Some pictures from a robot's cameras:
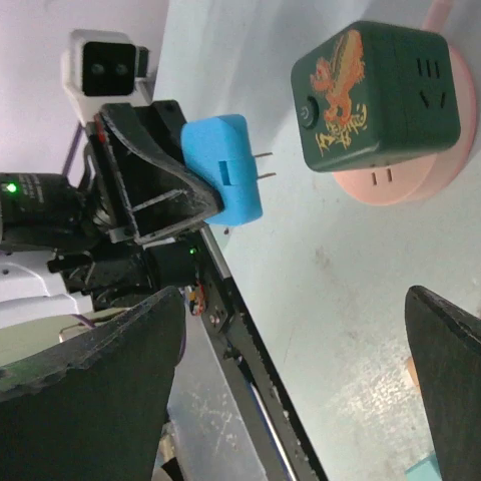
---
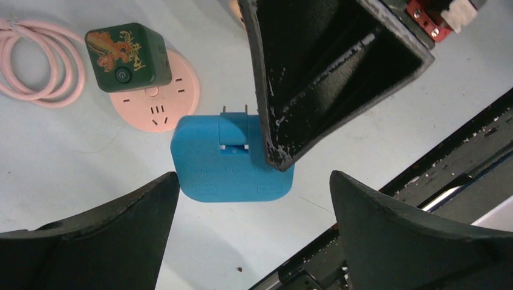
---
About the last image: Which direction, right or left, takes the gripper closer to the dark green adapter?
left
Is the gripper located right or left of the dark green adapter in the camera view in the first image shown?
left
